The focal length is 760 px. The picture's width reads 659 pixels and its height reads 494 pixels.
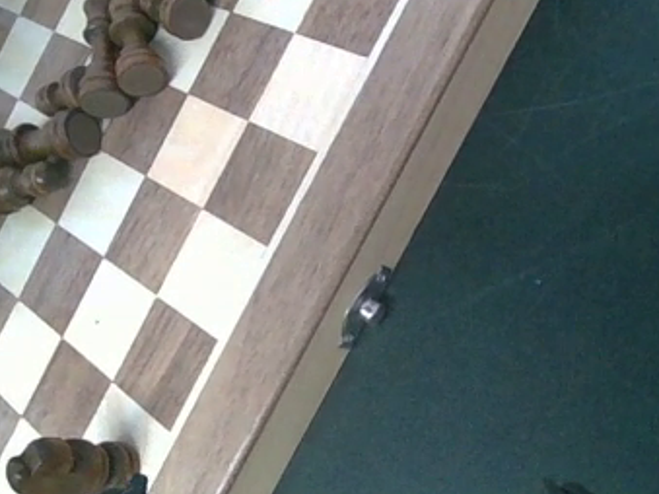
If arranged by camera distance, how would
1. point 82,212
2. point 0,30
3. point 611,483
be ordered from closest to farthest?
point 611,483, point 82,212, point 0,30

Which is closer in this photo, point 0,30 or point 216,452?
point 216,452

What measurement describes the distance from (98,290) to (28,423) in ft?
0.167

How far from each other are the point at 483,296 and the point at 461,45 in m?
0.068

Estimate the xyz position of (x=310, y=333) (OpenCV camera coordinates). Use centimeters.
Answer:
(-0.5, 2.3, 20.6)

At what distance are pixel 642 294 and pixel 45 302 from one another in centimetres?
19.1

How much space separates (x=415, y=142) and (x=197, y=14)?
0.305ft

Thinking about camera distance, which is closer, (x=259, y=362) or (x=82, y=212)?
(x=259, y=362)

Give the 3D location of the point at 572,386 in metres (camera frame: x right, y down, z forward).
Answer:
(0.061, 0.035, 0.190)

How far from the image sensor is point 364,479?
21.2 centimetres

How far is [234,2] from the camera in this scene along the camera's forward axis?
0.252 meters

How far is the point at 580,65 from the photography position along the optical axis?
0.693 feet

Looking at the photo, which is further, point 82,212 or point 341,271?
point 82,212

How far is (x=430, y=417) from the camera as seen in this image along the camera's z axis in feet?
0.679

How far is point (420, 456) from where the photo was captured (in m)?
0.206

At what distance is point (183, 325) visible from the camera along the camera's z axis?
0.749 ft

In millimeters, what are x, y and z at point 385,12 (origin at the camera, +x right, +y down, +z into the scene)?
(16, -67, 219)

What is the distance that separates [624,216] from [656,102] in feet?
0.103

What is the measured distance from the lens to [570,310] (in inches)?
7.70

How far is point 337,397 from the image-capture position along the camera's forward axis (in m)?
0.223

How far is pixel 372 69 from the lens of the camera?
8.54 inches

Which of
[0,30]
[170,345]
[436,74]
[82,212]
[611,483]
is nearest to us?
[611,483]

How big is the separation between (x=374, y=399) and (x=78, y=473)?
3.30 inches
